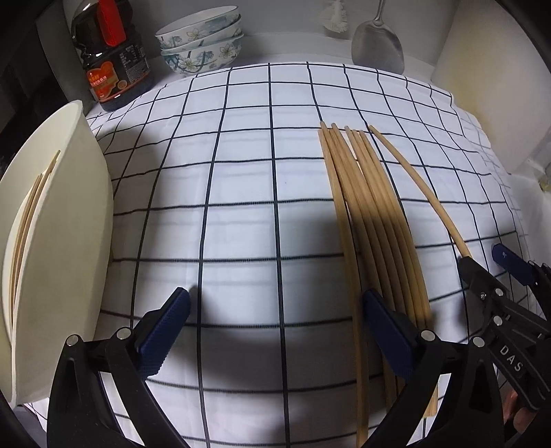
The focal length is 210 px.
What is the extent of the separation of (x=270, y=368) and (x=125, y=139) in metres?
0.251

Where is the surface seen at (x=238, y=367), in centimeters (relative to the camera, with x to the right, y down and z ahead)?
(-2.0, 7.4, 9.6)

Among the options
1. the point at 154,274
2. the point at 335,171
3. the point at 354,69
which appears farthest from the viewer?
the point at 354,69

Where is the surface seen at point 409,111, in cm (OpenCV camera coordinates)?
(16.8, -14.8, 19.3)

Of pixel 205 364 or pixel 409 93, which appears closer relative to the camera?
pixel 205 364

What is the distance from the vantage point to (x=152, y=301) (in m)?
0.109

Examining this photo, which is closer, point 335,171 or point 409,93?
point 335,171

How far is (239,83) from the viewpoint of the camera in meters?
0.191

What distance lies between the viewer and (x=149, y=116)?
0.185m

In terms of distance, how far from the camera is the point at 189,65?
18.9cm

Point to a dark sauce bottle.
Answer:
[114,59]

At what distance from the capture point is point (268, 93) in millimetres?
190

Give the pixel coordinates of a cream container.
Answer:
[65,224]

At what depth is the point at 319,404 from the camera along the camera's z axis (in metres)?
0.086

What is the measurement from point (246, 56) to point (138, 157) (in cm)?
25.7

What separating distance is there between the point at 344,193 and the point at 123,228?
165 mm

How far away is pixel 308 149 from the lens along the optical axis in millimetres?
160

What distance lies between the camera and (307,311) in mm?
110

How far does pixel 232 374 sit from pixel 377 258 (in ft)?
0.356
